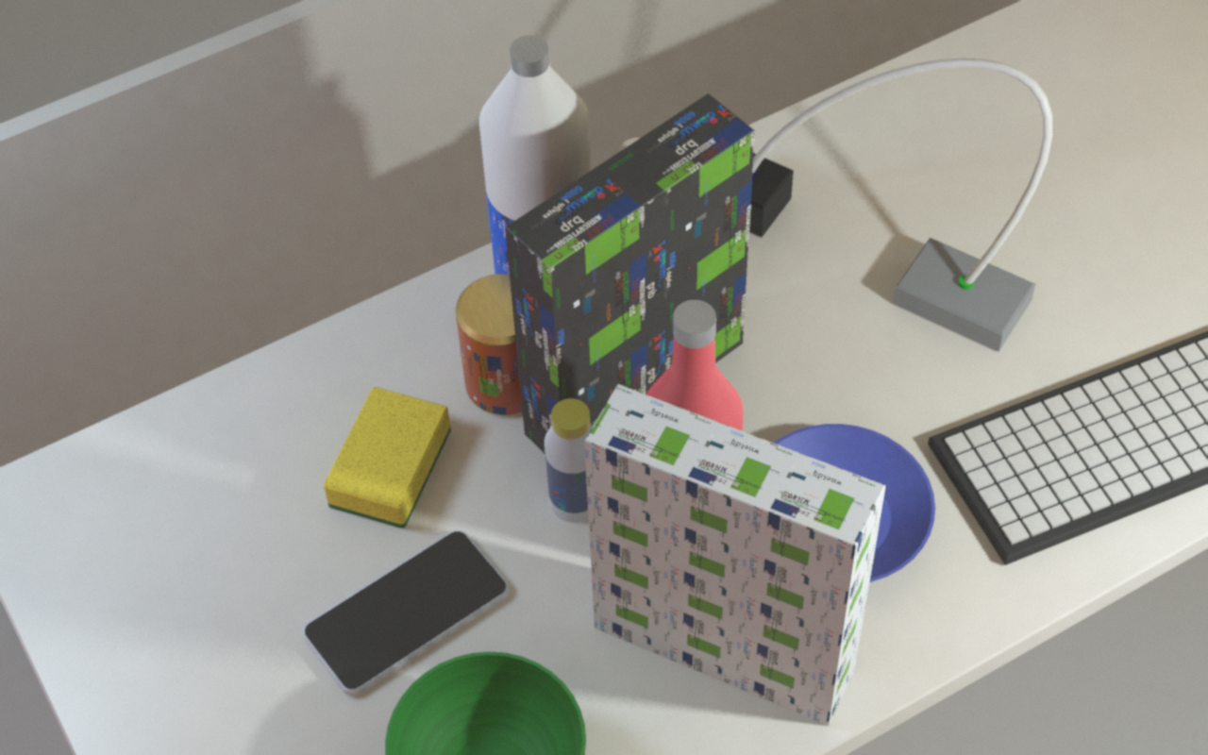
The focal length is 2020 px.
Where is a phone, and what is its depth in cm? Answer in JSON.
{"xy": [405, 612], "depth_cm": 161.2}
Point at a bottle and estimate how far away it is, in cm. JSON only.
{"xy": [568, 461], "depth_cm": 159.5}
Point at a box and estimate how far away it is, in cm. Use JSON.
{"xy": [631, 262], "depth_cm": 155.0}
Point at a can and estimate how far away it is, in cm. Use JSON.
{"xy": [489, 345], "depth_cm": 164.8}
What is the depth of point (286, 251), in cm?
208.8
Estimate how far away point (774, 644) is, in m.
1.493
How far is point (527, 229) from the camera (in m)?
1.496
